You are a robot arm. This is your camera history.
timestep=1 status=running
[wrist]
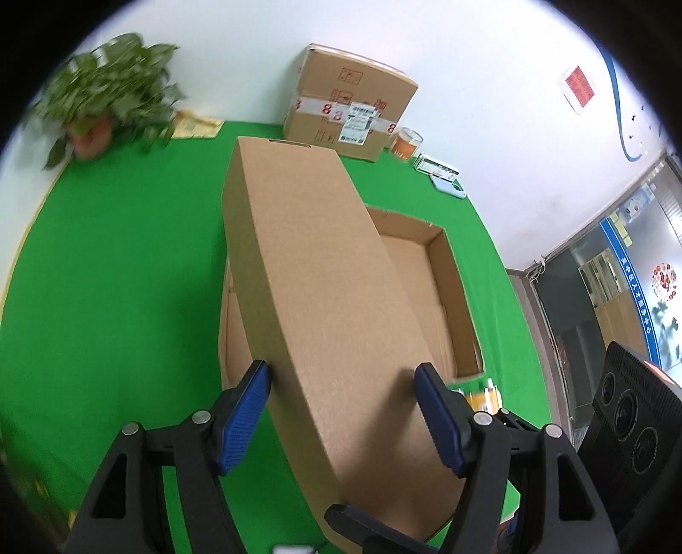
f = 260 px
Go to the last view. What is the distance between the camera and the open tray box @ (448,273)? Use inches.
Approximately 20.0 inches.
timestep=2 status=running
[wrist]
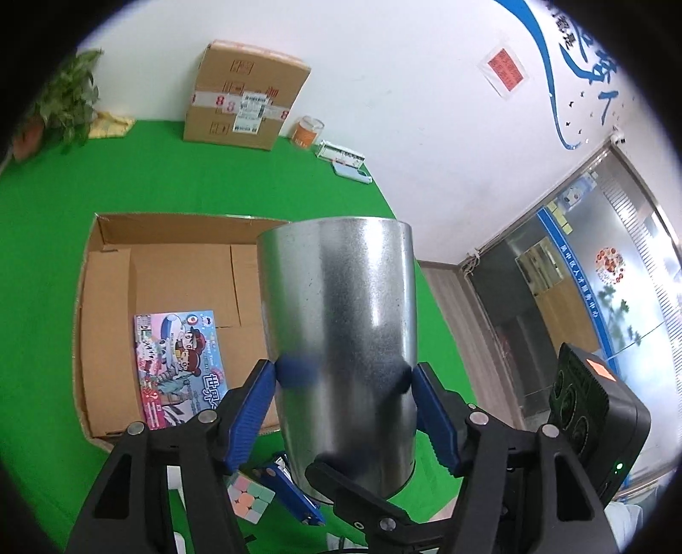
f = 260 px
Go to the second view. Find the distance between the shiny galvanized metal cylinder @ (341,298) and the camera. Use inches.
It's roughly 3.5 inches from the lens.
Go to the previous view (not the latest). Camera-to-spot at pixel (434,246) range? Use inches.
The depth is 21.6 inches.
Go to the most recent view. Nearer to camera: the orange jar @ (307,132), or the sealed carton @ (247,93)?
The sealed carton is closer to the camera.
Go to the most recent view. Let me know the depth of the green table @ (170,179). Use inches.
Its depth is about 16.8 inches.
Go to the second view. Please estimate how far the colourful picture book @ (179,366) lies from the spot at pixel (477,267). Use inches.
Estimated: 100.4 inches.
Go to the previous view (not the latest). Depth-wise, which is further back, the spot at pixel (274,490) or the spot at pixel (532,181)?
The spot at pixel (532,181), it's more distant.
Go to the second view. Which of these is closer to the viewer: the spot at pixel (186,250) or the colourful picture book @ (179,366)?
Looks like the colourful picture book @ (179,366).
